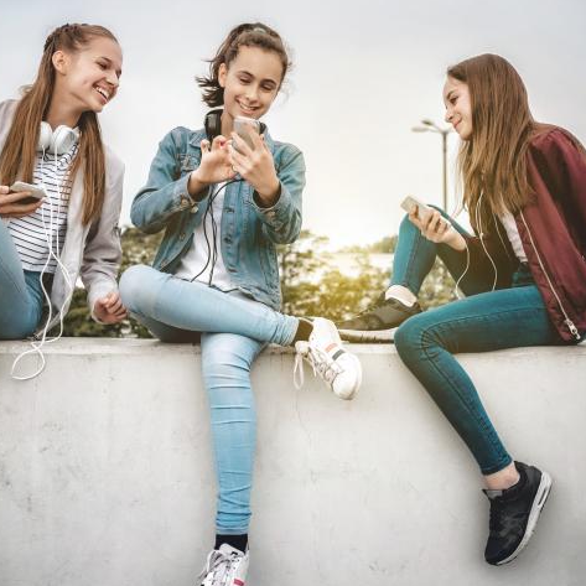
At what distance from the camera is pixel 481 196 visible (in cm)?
252

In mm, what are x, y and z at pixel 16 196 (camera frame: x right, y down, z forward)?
(-855, -299, 2120)

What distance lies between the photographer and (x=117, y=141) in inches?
108

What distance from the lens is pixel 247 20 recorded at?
266 centimetres

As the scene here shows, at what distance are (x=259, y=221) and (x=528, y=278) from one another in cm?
96

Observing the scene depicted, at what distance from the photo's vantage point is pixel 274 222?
2.27 m

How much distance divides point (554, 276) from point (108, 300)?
1498 millimetres

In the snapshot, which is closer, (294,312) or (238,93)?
(238,93)

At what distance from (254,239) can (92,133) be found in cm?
76

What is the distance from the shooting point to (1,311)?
222 centimetres

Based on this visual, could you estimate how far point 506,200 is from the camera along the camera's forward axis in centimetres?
238

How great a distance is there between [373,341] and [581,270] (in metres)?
0.72

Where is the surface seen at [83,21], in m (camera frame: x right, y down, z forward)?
(-0.80, -1.04, 2.64)

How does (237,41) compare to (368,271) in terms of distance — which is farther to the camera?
(368,271)

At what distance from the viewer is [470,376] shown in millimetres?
2319

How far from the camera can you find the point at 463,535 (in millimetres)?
2283

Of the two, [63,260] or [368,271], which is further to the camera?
[368,271]

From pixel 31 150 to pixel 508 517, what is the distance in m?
2.00

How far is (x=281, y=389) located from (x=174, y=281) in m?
0.49

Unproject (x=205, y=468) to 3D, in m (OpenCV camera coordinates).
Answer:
(-0.28, 0.56, 2.19)

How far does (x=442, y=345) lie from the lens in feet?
7.38
